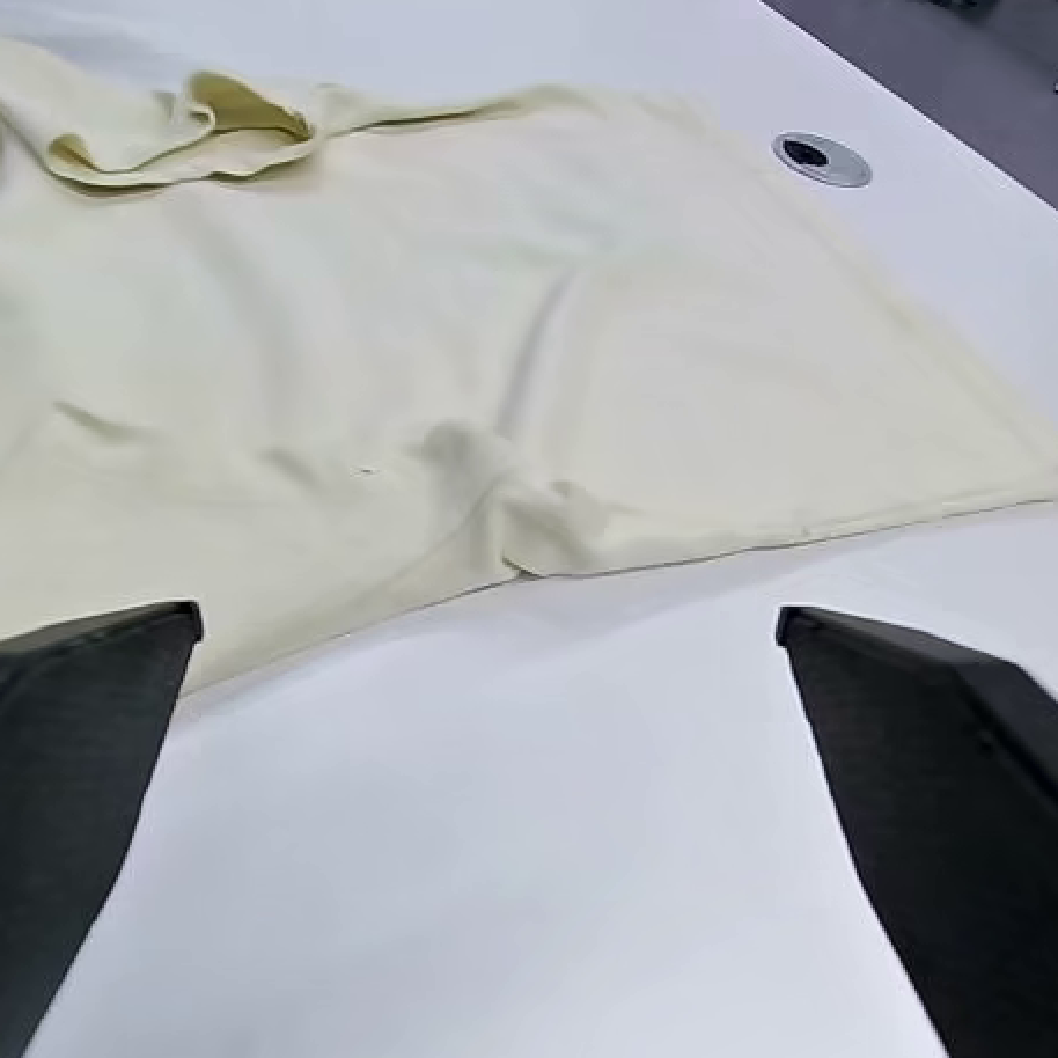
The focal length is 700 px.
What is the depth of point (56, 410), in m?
0.203
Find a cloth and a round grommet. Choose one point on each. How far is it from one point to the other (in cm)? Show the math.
Cloth: pixel (316, 362), depth: about 23.5 cm
Round grommet: pixel (813, 156), depth: about 41.9 cm
Difference in the image plane: about 30.7 cm
Depth difference = 41.9 - 23.5 = 18.4 cm
Total distance = sqrt(difference in the image plane^2 + depth difference^2) = sqrt(30.7^2 + 18.4^2) = 35.8 cm
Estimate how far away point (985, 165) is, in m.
0.448
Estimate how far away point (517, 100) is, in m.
0.384
